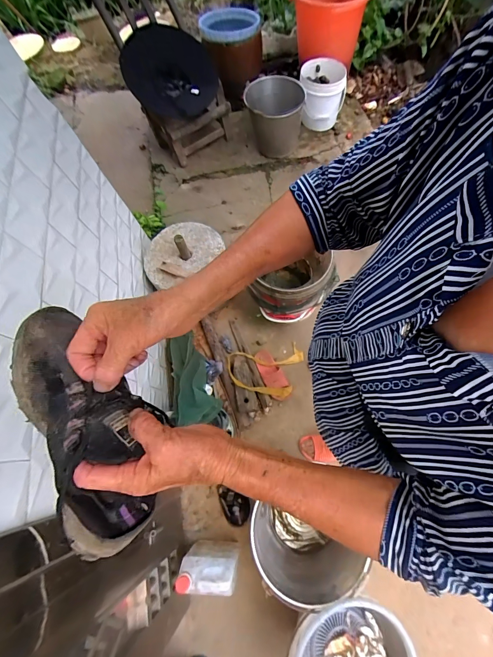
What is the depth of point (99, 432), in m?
0.23
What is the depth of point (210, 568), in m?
0.86
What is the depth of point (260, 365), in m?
1.19
